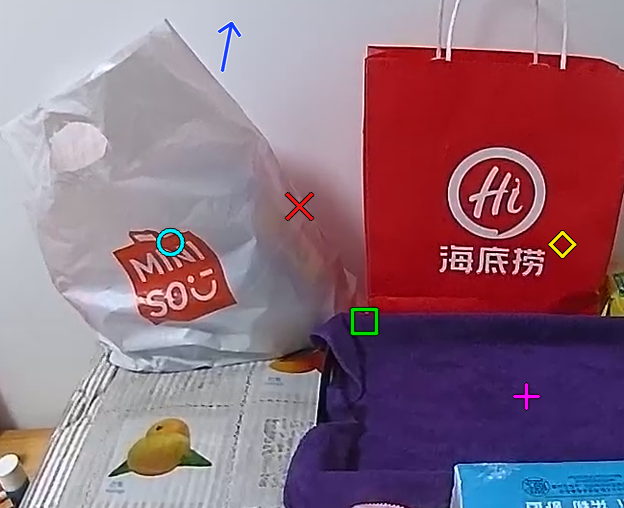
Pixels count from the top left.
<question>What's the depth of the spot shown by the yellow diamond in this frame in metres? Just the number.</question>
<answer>0.499</answer>
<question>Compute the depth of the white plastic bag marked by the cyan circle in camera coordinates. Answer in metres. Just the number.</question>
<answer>0.487</answer>
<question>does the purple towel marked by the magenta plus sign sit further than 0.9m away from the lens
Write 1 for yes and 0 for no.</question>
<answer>0</answer>
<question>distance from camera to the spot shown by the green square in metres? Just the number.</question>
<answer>0.546</answer>
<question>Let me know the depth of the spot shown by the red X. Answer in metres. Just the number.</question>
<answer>0.551</answer>
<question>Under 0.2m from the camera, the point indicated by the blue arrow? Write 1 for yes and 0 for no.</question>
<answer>0</answer>
